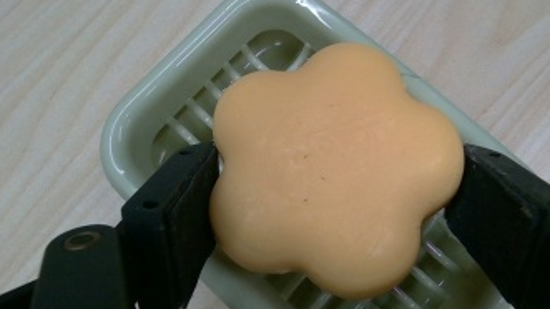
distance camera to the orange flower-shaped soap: 7.7 cm
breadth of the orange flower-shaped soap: 5.5 cm
